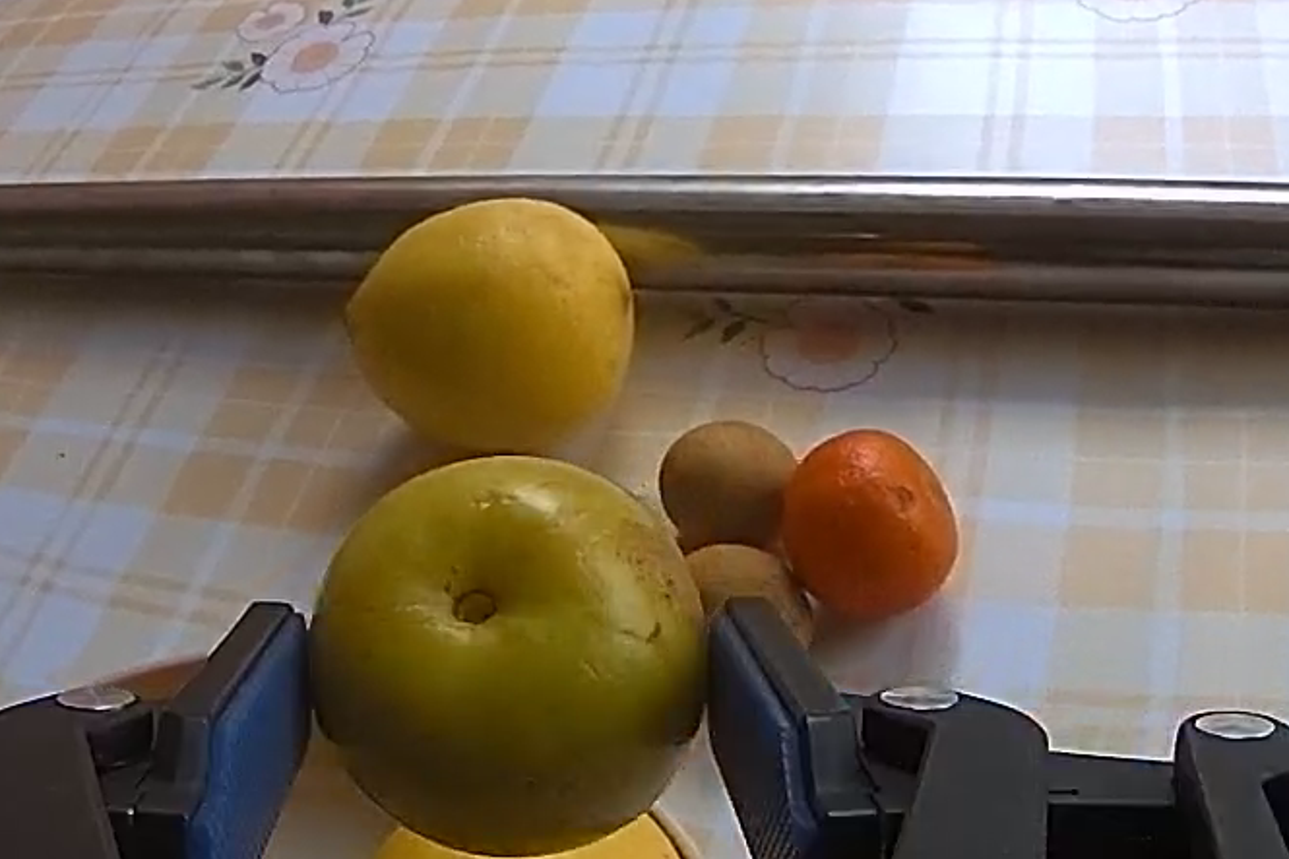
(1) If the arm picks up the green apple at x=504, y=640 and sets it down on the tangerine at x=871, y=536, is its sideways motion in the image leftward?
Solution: no
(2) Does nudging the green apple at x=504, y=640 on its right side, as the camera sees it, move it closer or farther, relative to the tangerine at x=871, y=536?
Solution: farther
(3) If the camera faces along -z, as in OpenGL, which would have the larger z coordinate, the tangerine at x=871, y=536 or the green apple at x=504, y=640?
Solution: the green apple
